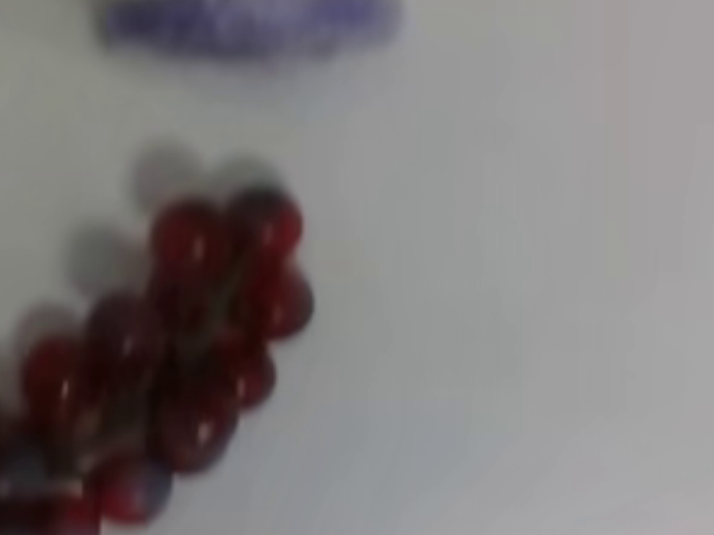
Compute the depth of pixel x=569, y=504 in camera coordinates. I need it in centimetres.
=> It's 35.0 cm away.
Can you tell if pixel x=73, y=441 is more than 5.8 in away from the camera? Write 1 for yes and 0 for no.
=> 1
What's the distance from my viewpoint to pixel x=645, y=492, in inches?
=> Close to 13.8 in.
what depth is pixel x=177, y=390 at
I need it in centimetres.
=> The camera is 31.9 cm from pixel x=177, y=390.
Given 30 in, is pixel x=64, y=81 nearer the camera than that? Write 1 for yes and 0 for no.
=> 1
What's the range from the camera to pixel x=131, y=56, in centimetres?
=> Pixel x=131, y=56 sits about 34.2 cm away.
